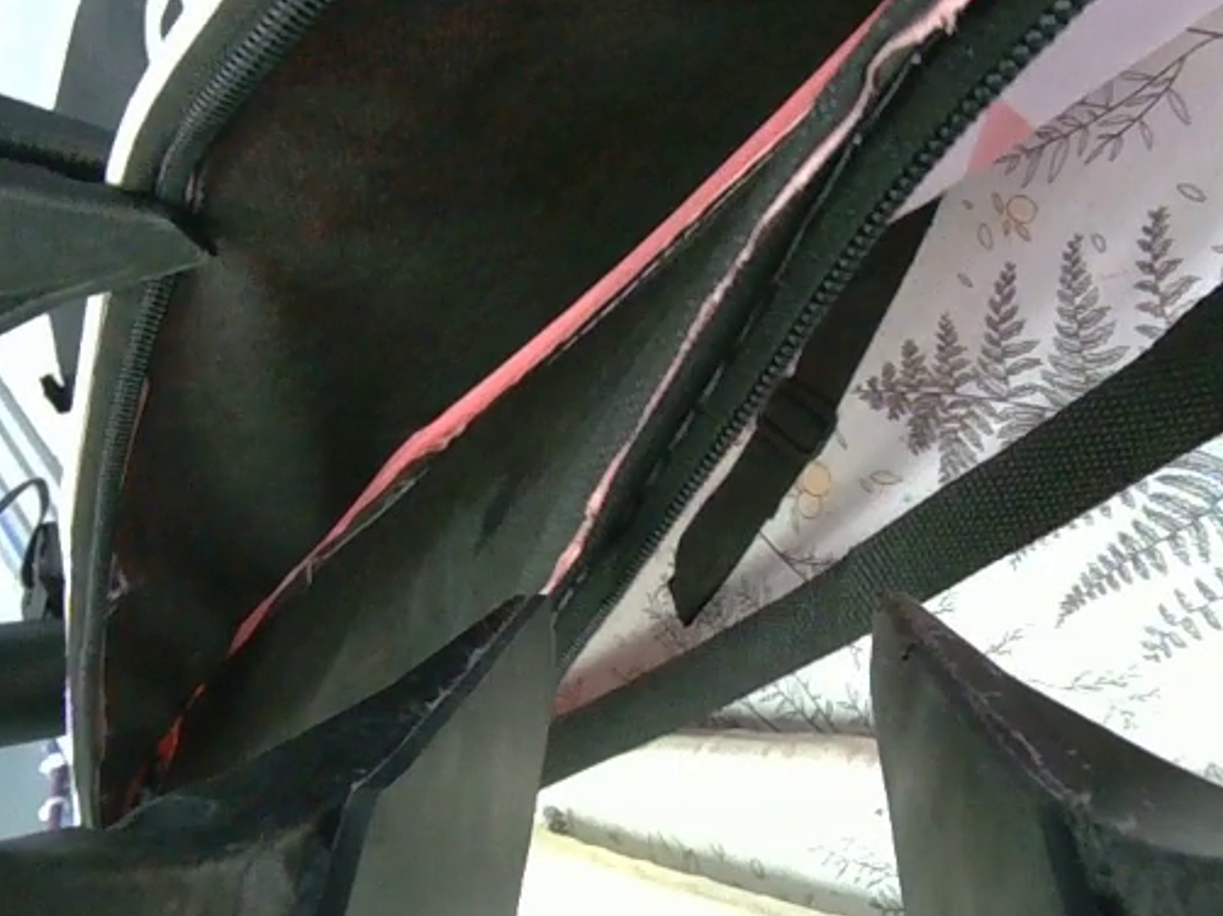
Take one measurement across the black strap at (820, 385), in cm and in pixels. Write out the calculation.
True size: about 13.9 cm
Edge pixels: (676, 610), (934, 208)
Apparent size = sqrt((934 - 676)^2 + (610 - 208)^2) = 478 px
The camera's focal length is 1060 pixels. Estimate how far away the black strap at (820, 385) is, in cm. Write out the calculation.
Depth = focal length * true size / apparent size = 1060 * 13.9 / 478 = 30.8 cm
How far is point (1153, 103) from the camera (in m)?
0.246
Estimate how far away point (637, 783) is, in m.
0.343
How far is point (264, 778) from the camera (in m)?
0.084
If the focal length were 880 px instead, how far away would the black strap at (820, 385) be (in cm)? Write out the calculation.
Depth = focal length * true size / apparent size = 880 * 13.9 / 478 = 25.6 cm
